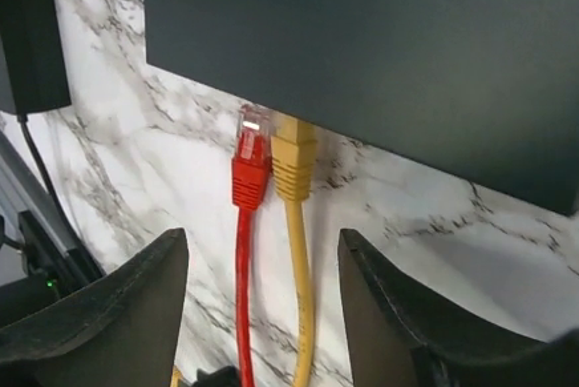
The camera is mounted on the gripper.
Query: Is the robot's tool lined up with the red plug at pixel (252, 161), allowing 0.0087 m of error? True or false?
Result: False
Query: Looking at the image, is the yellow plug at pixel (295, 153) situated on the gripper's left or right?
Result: right
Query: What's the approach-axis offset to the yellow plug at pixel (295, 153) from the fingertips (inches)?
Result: The yellow plug at pixel (295, 153): 1.1 in.
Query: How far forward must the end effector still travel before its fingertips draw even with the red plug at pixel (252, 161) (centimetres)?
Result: About 4.6 cm, forward only.
